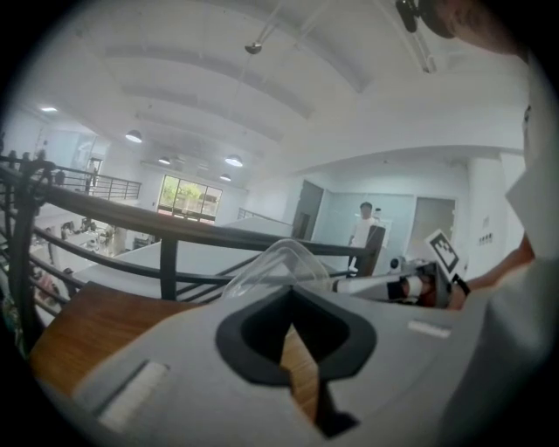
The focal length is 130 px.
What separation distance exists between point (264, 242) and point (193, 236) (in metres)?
0.293

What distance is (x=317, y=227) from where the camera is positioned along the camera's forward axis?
453.0 centimetres

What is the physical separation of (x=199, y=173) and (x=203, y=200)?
1374 millimetres

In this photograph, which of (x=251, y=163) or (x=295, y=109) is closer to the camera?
(x=295, y=109)

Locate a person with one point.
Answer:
(362, 224)

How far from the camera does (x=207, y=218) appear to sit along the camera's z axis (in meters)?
6.280

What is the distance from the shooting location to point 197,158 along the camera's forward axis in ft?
16.568

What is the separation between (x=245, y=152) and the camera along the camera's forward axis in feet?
16.281

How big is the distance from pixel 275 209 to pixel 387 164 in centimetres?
349.4

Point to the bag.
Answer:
(278, 261)

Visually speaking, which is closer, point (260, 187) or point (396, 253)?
point (396, 253)

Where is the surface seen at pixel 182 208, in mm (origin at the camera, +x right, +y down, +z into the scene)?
(-5146, -715, 5574)

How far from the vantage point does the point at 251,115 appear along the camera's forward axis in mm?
3162

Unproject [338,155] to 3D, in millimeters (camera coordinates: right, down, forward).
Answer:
(851, -1069, 1892)

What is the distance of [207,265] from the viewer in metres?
1.682

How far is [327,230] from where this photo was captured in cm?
446.2

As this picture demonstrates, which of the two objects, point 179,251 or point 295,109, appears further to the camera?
point 295,109

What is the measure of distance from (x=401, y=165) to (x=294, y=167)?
2820 mm

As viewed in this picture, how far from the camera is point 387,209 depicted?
2.958 metres
